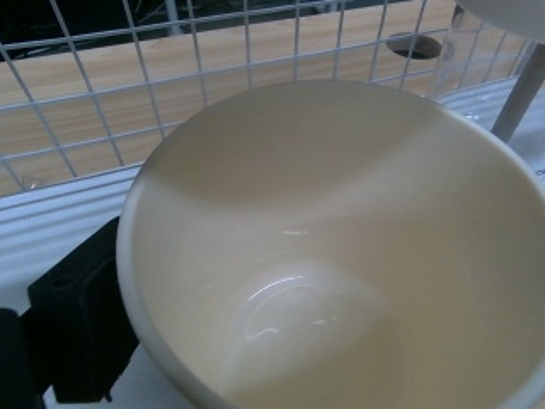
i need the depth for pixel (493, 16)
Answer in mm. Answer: That's 122 millimeters.
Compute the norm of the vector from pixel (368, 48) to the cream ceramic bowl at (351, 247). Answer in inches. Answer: Estimated: 10.1 inches.
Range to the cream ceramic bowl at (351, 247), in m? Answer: It's roughly 0.117 meters from the lens.
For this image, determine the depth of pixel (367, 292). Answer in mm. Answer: Somewhere near 116 millimeters.
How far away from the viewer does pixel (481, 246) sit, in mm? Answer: Somewhere near 85 millimeters.
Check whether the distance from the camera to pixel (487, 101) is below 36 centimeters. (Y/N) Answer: Y.
